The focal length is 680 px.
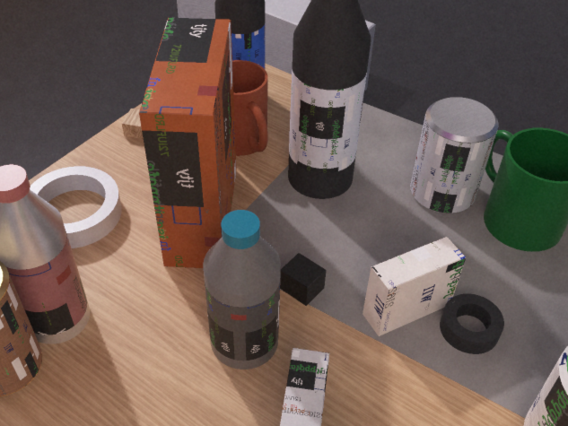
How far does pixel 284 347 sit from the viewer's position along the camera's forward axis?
63.5cm

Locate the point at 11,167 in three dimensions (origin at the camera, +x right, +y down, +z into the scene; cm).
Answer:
(-21.4, -3.6, 52.7)

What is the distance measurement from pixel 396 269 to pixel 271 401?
160 millimetres

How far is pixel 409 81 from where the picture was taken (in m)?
2.213

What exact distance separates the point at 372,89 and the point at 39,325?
172.3 cm

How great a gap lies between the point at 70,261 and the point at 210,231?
136mm

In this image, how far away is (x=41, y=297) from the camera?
0.580 meters

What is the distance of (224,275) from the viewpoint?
53.5 centimetres

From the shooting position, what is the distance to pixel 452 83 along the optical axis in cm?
220.7

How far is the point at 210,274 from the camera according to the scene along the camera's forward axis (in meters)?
0.544

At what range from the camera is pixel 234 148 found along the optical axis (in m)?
0.765

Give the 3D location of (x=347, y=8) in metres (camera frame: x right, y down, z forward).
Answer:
(0.058, -0.187, 0.624)

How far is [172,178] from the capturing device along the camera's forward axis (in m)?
0.607

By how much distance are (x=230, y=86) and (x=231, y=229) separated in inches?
8.45
